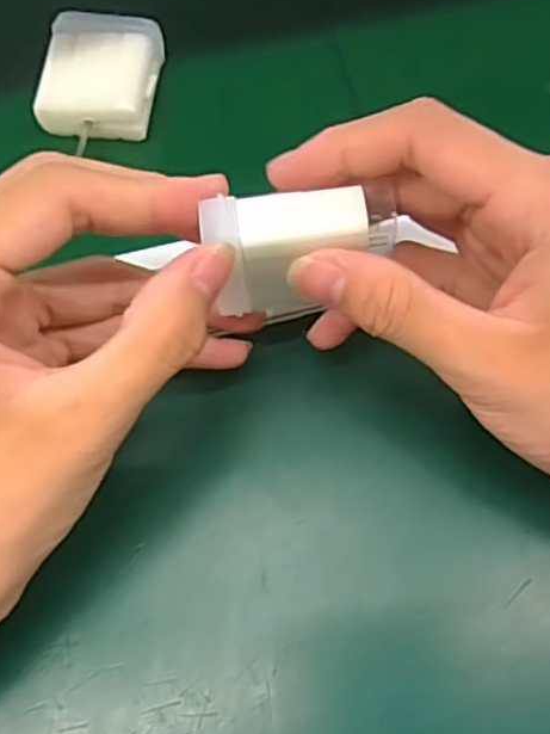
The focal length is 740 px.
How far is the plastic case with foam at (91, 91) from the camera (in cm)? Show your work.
Edge pixels: (78, 11), (78, 154)
True size ≈ 5.7 cm
Size in pixels = 154 - 11 = 143 px
Distance from the camera = focal length × true size / size in pixels = 740 × 5.7 / 143 = 29.5 cm
